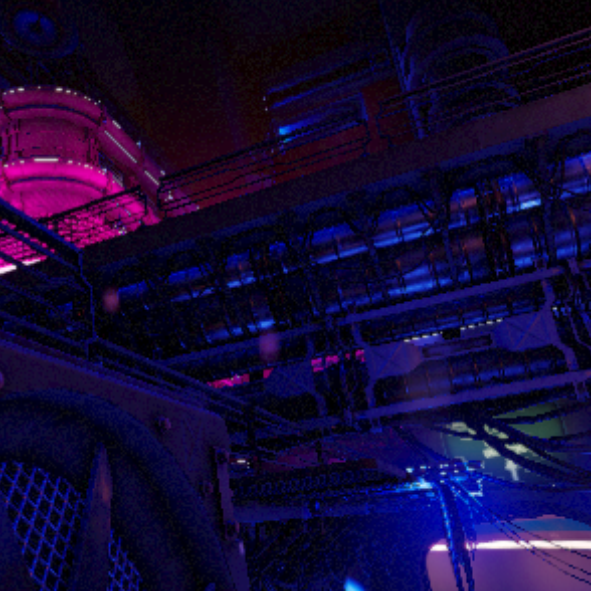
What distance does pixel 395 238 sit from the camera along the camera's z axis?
1480cm

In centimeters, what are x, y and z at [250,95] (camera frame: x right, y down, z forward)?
(-612, -2420, 7942)

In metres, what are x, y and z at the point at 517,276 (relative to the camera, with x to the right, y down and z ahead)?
(4.46, -0.36, 14.59)

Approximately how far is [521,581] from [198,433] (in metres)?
72.8

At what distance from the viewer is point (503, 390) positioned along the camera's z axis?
14.0 meters

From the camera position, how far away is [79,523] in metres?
3.50

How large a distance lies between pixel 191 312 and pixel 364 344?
4495 mm

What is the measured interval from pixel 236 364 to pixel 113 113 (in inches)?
1681

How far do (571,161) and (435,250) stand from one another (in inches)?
122

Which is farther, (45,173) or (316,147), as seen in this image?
(316,147)

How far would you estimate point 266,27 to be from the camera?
77.7 meters

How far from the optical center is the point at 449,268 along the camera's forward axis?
15198 millimetres

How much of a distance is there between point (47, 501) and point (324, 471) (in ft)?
11.3

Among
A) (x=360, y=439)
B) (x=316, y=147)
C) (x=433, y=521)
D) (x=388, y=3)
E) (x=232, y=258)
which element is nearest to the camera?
(x=232, y=258)

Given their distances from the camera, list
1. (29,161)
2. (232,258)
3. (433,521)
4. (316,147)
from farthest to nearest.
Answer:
(316,147), (433,521), (29,161), (232,258)

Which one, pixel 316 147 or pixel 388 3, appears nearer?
pixel 388 3

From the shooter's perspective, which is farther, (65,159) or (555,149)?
(65,159)

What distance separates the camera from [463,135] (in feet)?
45.2

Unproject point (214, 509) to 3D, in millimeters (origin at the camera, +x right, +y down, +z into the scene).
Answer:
(-566, 1439, 4229)

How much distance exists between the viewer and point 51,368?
277cm

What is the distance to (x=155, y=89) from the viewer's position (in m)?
66.9

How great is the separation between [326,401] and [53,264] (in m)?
7.51

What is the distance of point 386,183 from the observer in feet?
46.3
